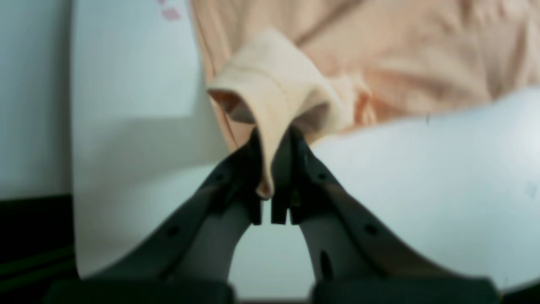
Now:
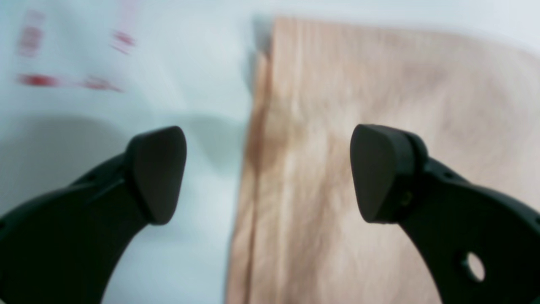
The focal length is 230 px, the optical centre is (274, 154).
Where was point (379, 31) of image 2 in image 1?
out of view
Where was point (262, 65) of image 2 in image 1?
out of view
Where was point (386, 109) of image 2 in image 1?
out of view
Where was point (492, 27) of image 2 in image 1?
out of view
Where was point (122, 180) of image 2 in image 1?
on the gripper
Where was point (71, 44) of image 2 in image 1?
out of view
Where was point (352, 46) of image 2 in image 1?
out of view
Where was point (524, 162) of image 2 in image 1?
out of view
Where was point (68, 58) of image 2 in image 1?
out of view
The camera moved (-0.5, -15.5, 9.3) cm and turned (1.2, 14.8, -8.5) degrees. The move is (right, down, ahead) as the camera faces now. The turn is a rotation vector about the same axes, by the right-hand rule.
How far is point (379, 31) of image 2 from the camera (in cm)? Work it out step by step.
Match in image 1: out of view, so can't triangulate
Estimated depth ≈ 19.0 cm
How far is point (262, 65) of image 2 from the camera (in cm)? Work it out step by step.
Match in image 1: out of view, so can't triangulate
Estimated depth ≈ 18.2 cm
